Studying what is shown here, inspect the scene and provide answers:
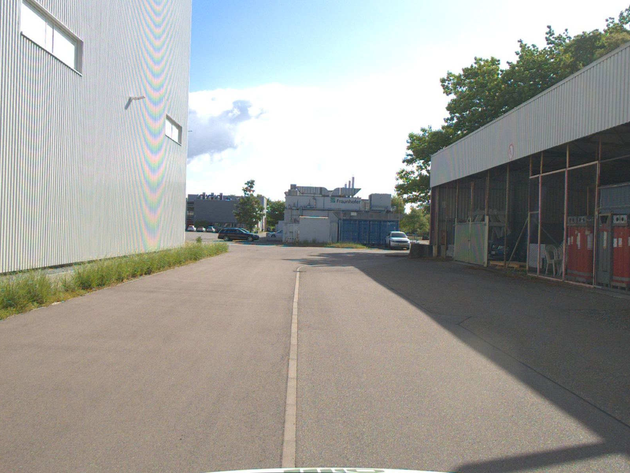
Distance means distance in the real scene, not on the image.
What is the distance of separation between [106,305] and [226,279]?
24.5 ft

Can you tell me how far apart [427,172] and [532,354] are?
35.8 m

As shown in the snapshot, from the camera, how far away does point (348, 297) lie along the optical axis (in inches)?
576

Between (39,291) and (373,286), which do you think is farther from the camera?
(373,286)

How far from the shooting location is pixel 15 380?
5.94 metres

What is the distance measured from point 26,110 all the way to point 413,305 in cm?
1034

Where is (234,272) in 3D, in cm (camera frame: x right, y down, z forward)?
(-277, 118, 2168)

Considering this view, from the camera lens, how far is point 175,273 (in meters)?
19.7

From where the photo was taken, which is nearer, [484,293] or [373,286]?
[484,293]

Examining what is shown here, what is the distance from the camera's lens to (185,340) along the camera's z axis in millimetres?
8471

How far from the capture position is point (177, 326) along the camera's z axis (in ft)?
31.7

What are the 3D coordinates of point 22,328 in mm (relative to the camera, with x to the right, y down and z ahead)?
(-4041, 1214, 8707)

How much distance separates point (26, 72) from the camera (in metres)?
15.4

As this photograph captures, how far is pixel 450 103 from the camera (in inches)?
1804

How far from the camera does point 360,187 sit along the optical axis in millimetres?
72239

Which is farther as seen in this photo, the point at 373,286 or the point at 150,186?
the point at 150,186

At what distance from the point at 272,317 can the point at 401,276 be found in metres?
10.6

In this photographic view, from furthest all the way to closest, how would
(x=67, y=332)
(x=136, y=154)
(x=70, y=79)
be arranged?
(x=136, y=154) > (x=70, y=79) > (x=67, y=332)

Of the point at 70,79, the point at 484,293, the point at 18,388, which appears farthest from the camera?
the point at 70,79

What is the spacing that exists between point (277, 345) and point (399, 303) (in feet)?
16.9

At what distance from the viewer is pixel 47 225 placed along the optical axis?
55.4 ft

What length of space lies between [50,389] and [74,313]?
15.6ft

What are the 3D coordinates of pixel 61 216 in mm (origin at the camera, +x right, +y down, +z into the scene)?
(-7199, -541, 17899)
